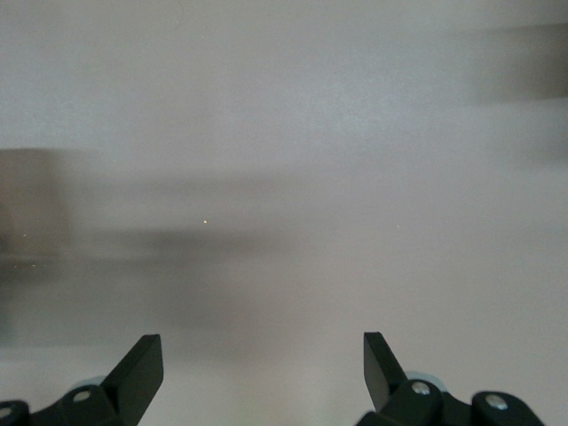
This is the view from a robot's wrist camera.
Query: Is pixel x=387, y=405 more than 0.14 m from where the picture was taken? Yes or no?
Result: no
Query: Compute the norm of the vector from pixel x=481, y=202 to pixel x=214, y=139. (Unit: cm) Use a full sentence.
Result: A string stretched from pixel x=481, y=202 to pixel x=214, y=139 would measure 42.6 cm.
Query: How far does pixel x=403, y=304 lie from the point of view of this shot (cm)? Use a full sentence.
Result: The estimated depth of pixel x=403, y=304 from the camera is 57.4 cm.
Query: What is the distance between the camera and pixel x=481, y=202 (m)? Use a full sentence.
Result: The estimated depth of pixel x=481, y=202 from the camera is 0.532 m.
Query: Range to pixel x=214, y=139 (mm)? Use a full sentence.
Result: Relative to the camera, pixel x=214, y=139 sits at a depth of 527 mm.
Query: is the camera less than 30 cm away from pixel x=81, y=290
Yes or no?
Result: no
